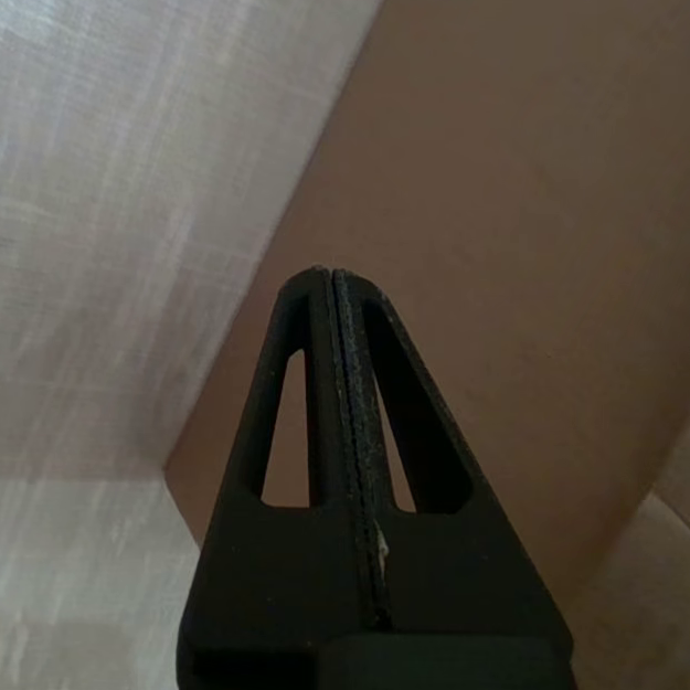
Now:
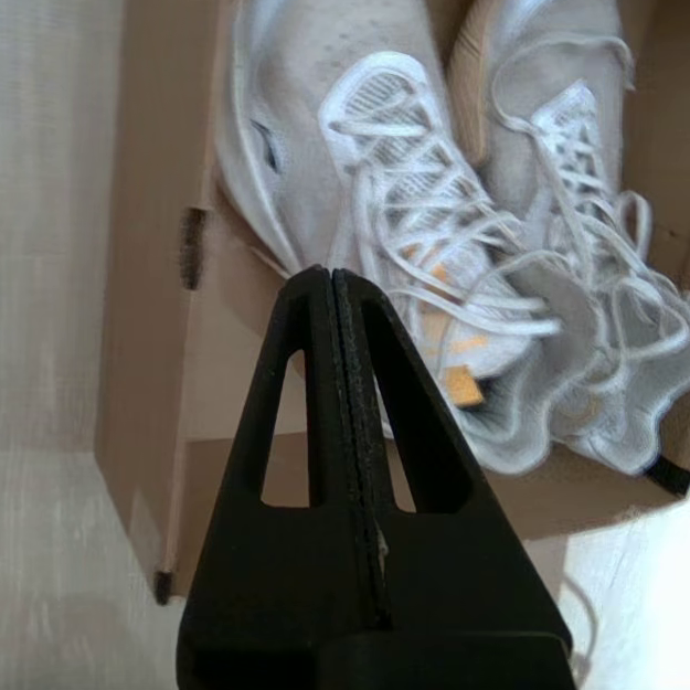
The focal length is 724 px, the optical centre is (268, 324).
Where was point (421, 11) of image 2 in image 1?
out of view
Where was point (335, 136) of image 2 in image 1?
out of view
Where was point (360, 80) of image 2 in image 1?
out of view
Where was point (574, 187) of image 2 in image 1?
out of view
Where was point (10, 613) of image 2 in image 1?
out of view
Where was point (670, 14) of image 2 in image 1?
out of view
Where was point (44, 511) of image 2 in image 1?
out of view
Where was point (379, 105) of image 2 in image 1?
out of view
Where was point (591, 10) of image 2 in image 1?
out of view
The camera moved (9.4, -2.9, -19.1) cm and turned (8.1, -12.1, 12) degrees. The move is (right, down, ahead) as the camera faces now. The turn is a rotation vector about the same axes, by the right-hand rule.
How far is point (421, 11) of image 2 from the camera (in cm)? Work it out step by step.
Same point in image 1: out of view, so can't triangulate
Depth ~ 32.9 cm
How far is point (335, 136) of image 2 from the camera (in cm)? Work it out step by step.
Same point in image 1: out of view, so can't triangulate
Depth ~ 32.9 cm
